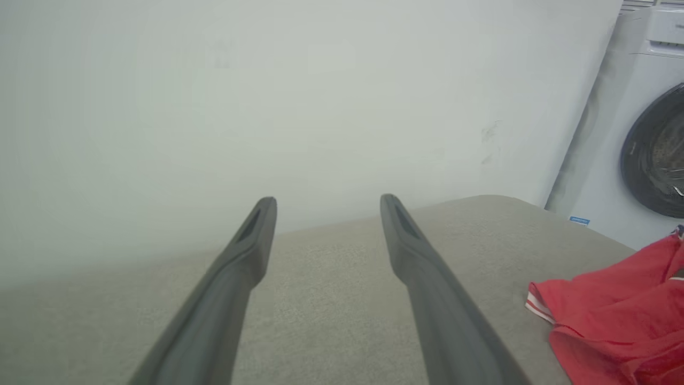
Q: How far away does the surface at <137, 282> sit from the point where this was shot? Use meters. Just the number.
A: 0.32
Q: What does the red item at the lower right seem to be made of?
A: Soft fabric
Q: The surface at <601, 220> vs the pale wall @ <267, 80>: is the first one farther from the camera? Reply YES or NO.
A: YES.
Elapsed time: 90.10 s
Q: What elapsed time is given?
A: 90.10 s
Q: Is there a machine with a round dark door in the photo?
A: Yes, there is one on the right side.
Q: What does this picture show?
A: Two grey gripper fingers reach out over a grey surface in front of a pale wall, with a red cloth and a white front-loading machine on the right.
